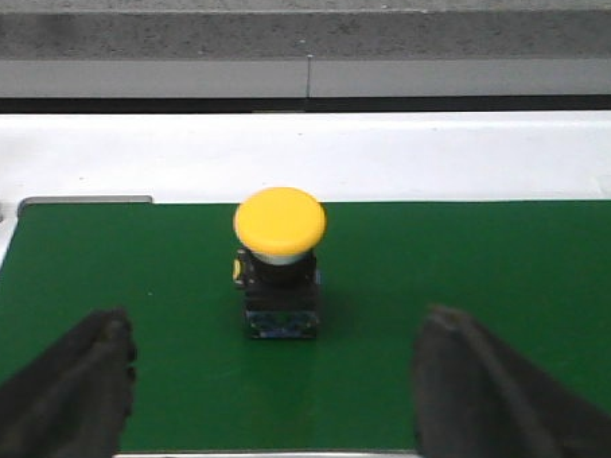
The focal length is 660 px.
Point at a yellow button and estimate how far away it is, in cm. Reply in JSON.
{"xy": [280, 222], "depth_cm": 28.0}
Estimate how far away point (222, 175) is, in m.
0.50
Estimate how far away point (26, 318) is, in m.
0.34
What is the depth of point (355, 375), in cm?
30.7
